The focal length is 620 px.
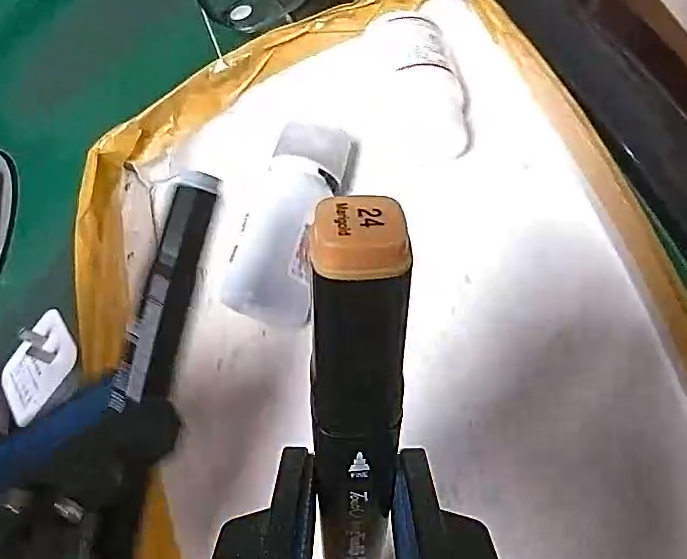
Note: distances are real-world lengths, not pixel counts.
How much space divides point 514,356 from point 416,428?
0.041 meters

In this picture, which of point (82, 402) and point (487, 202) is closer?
point (82, 402)

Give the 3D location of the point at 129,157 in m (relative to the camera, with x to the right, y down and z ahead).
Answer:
(-0.098, -0.057, 0.269)

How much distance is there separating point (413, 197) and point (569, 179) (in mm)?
60

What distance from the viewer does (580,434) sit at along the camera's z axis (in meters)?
0.181

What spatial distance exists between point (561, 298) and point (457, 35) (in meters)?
0.123

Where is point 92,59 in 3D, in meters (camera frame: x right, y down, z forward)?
(-0.177, -0.158, 0.393)

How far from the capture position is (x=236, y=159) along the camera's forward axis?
273 millimetres

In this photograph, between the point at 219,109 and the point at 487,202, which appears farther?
the point at 219,109

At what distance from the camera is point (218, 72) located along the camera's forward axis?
256 millimetres

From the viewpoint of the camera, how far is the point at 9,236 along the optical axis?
354 millimetres

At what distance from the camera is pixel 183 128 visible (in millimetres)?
269

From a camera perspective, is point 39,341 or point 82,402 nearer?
point 82,402

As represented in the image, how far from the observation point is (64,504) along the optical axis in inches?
5.00

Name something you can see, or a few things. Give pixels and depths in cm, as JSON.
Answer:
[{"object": "marigold cap", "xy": [361, 239], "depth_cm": 8.0}]

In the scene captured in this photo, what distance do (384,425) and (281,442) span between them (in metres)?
0.130

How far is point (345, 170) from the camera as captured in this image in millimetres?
252

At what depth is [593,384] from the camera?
0.185 m
